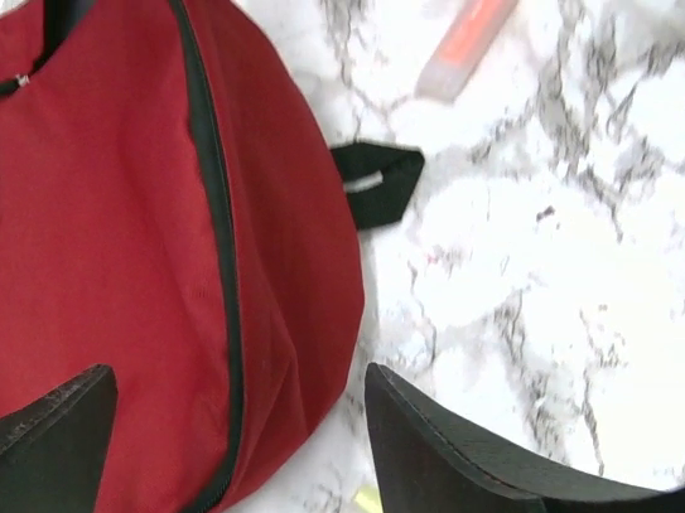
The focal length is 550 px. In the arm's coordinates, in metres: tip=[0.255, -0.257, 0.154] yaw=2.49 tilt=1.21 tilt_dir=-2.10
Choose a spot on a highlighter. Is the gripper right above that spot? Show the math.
Highlighter: at (447, 66)
Going straight down, the gripper lands at: (289, 405)
Offset right in the picture ≈ 0.076 m
Offset up in the picture ≈ 0.190 m
Picture right, in the arm's axes = (cos(yaw), sin(yaw)) = (cos(2.49), sin(2.49)) = (-0.795, 0.606)
Picture up, in the arm's axes = (-sin(yaw), cos(yaw)) = (-0.606, -0.795)
Move = offset right × picture right + offset up × picture up = 0.076 × (-0.795, 0.606) + 0.190 × (-0.606, -0.795) = (-0.176, -0.105) m
Goal = tip + move = (0.255, -0.257) + (-0.176, -0.105) = (0.079, -0.362) m
Length of the move = √((-0.176)² + (-0.105)²) = 0.205 m
Lined up (within 0.02 m)? 0.205 ≥ 0.02, so no
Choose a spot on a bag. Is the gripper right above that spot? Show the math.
Bag: at (9, 223)
Going straight down, the gripper lands at: (289, 405)
Offset right in the picture ≈ -0.153 m
Offset up in the picture ≈ 0.103 m
Picture right, in the arm's axes = (cos(yaw), sin(yaw)) = (cos(2.49), sin(2.49)) = (-0.795, 0.606)
Picture up, in the arm's axes = (-sin(yaw), cos(yaw)) = (-0.606, -0.795)
Move = offset right × picture right + offset up × picture up = -0.153 × (-0.795, 0.606) + 0.103 × (-0.606, -0.795) = (0.059, -0.175) m
Goal = tip + move = (0.255, -0.257) + (0.059, -0.175) = (0.314, -0.432) m
Length of the move = √(0.059² + (-0.175)²) = 0.185 m
Lined up (within 0.02 m)? 0.185 ≥ 0.02, so no
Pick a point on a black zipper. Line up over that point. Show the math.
Black zipper: at (198, 88)
Going straight down, the gripper lands at: (289, 405)
Offset right in the picture ≈ -0.013 m
Offset up in the picture ≈ 0.097 m
Picture right, in the arm's axes = (cos(yaw), sin(yaw)) = (cos(2.49), sin(2.49)) = (-0.795, 0.606)
Picture up, in the arm's axes = (-sin(yaw), cos(yaw)) = (-0.606, -0.795)
Move = offset right × picture right + offset up × picture up = -0.013 × (-0.795, 0.606) + 0.097 × (-0.606, -0.795) = (-0.048, -0.085) m
Goal = tip + move = (0.255, -0.257) + (-0.048, -0.085) = (0.207, -0.342) m
Length of the move = √((-0.048)² + (-0.085)²) = 0.098 m
Lined up to begin with (within 0.02 m)? 0.098 ≥ 0.02, so no
